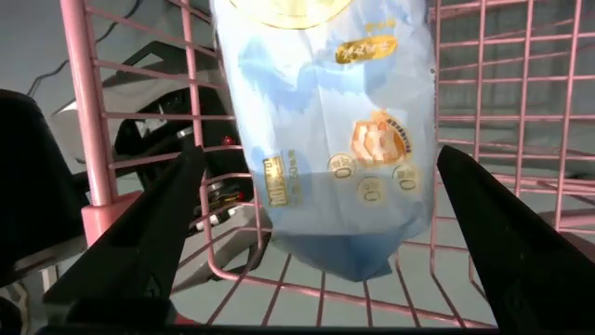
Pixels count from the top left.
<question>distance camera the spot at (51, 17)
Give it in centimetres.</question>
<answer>110 cm</answer>
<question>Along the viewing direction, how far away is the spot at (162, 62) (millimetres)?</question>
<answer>719 mm</answer>
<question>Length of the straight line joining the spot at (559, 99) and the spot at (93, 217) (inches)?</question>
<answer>32 in</answer>
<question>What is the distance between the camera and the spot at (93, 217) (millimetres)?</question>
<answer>130 mm</answer>
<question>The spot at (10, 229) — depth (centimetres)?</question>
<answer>26 cm</answer>
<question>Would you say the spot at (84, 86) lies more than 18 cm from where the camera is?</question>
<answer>no</answer>
